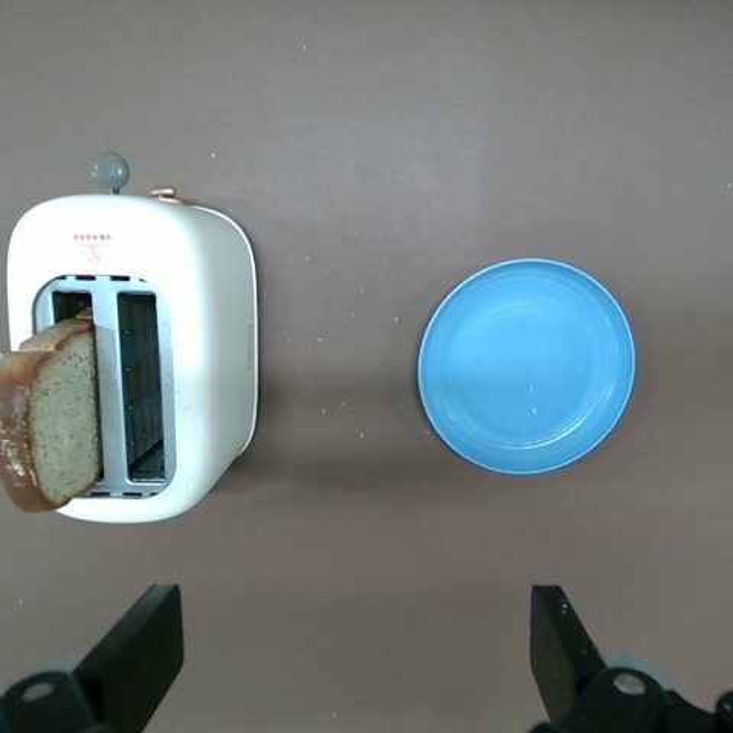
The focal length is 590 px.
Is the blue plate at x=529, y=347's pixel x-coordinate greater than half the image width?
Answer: Yes
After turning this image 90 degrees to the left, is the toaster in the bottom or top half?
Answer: Bottom
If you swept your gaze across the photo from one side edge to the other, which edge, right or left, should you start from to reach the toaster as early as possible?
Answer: Left
